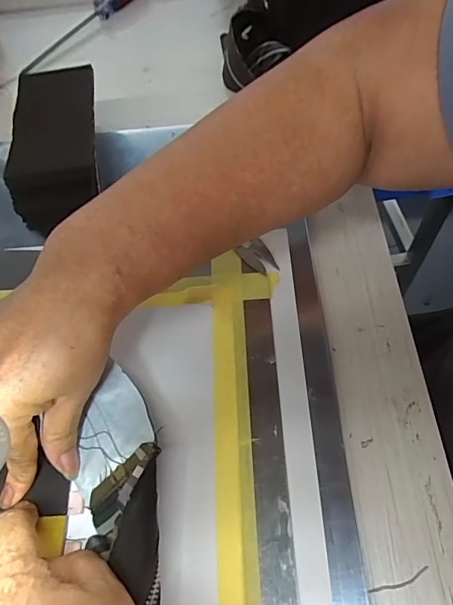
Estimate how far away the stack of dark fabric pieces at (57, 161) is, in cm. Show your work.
Edges: (38, 72), (46, 237)
Real span ≈ 15.6 cm
Span in pixels = √((46 - 38)² + (237 - 72)²) = 165 px
Focal length ≈ 420 px
Depth = focal length × real span / span in pixels = 420 × 15.6 / 165 = 39.7 cm
